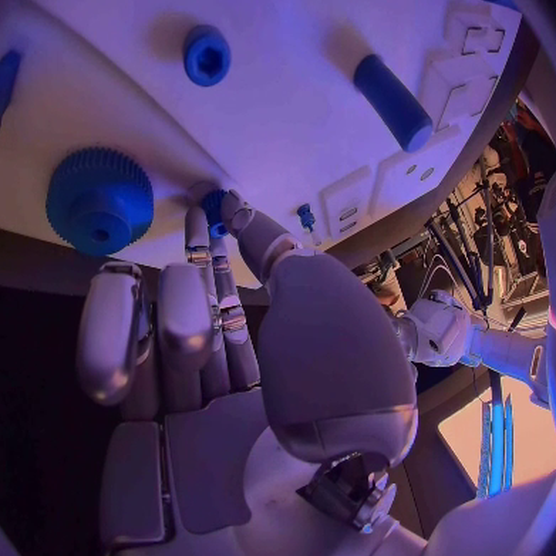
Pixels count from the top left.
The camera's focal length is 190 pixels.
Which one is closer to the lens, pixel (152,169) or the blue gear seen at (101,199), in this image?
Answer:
The blue gear seen at (101,199).
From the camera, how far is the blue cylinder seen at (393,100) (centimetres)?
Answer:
About 5.6 cm.
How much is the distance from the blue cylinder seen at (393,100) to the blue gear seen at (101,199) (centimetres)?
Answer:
About 13.1 cm.
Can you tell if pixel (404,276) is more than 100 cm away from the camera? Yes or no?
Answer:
Yes.
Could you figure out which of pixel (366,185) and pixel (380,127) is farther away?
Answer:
Pixel (366,185).
